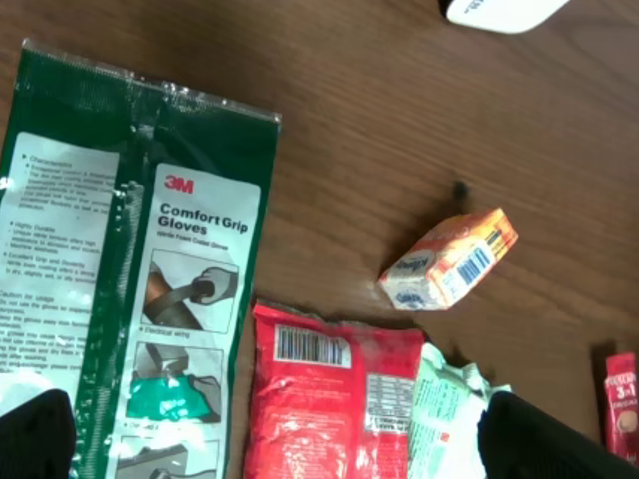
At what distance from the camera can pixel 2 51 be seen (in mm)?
235

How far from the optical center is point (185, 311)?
9.85 inches

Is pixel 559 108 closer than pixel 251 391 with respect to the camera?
No

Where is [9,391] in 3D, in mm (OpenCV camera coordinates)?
(-146, 72, 214)

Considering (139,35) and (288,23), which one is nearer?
(139,35)

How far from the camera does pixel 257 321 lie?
271mm

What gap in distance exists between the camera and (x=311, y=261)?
0.996 ft

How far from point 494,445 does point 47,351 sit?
0.21 meters

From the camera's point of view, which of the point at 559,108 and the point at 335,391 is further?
the point at 559,108

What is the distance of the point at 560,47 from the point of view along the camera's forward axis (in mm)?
430

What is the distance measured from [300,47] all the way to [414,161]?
11.0 cm

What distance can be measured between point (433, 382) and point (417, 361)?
0.061 ft

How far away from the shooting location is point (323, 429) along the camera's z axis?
26.0 cm

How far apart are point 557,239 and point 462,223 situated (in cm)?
13.6

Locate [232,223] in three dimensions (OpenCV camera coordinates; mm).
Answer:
(-49, -9, 269)

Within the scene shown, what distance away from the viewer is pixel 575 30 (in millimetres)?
442

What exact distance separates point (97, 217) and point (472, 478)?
0.27 metres

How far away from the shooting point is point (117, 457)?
0.752 feet

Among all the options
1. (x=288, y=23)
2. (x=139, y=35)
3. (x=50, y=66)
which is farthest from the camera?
(x=288, y=23)

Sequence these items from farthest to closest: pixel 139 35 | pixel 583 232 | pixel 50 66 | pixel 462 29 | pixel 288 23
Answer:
pixel 583 232 → pixel 462 29 → pixel 288 23 → pixel 139 35 → pixel 50 66

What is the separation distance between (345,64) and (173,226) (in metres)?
0.16

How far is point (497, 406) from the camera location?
91 mm

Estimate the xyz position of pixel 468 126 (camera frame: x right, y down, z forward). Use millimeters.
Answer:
(109, -84, 373)
